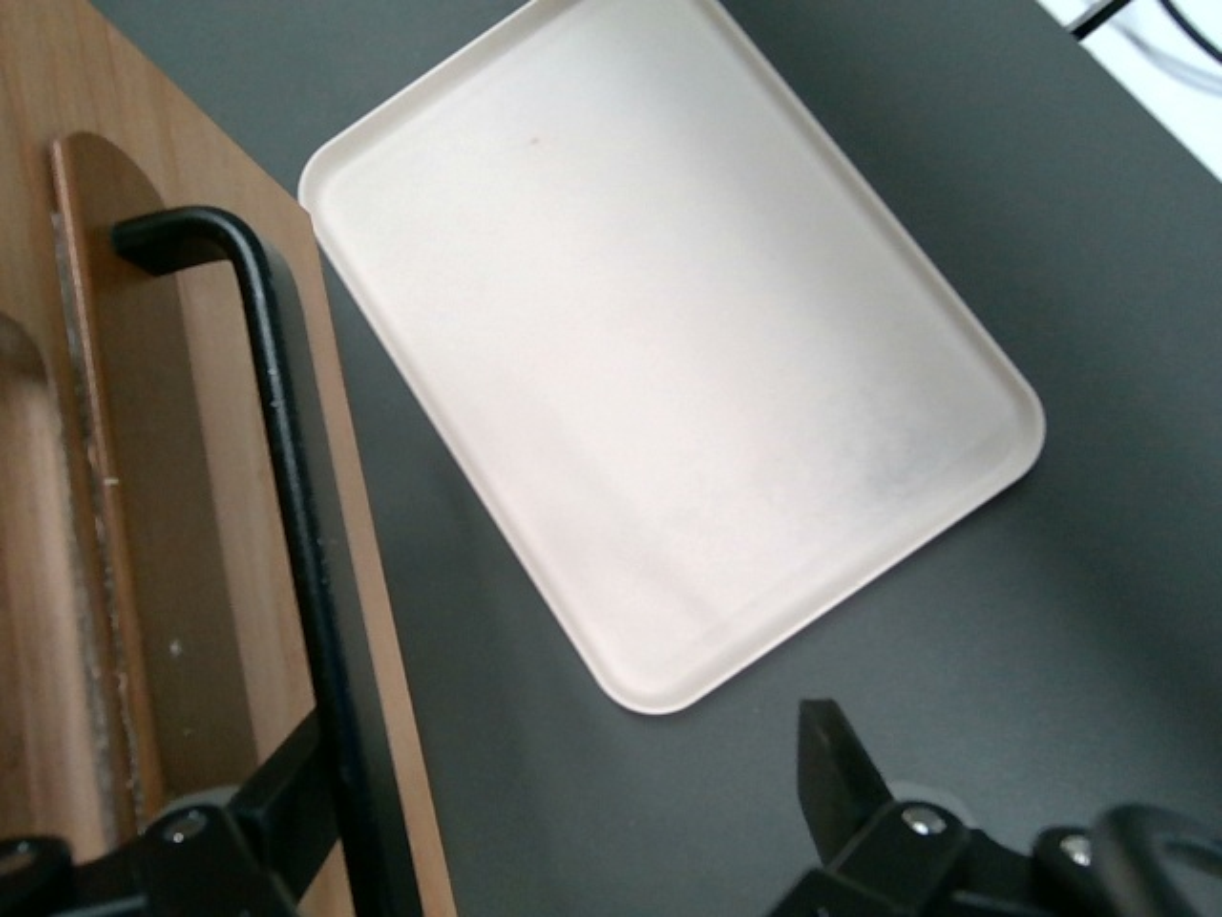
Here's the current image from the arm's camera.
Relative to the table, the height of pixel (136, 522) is 27.3 cm.
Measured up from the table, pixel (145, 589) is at 27.4 cm.
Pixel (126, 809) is 28.4 cm above the table.
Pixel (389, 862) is 28.0 cm above the table.
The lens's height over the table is 40.2 cm.
